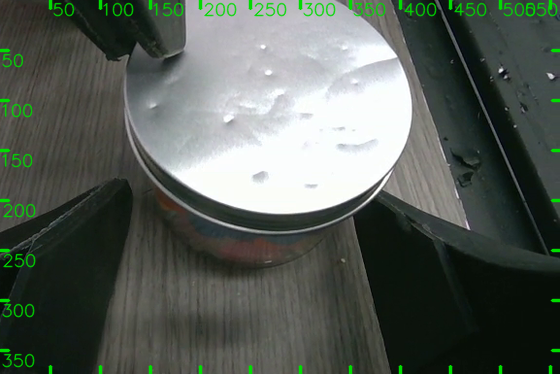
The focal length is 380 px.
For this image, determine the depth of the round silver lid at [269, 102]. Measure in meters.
0.10
